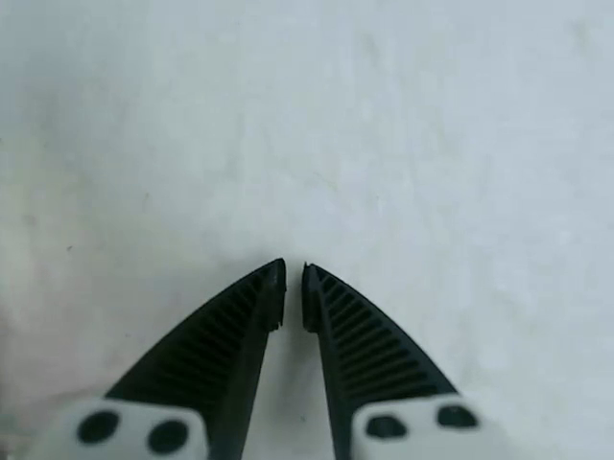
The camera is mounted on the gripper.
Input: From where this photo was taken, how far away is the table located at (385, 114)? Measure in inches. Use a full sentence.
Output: The camera sees the table located at (385, 114) at a depth of 4.8 inches.
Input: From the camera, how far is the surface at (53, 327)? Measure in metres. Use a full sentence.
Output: The estimated depth of the surface at (53, 327) from the camera is 0.124 metres.
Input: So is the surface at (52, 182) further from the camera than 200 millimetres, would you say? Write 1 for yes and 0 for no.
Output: 0
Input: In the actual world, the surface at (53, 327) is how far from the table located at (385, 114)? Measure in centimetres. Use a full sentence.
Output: The estimated distance from the table located at (385, 114) to the surface at (53, 327) is 11.2 centimetres.
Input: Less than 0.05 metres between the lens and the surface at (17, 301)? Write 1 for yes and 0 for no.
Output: 0
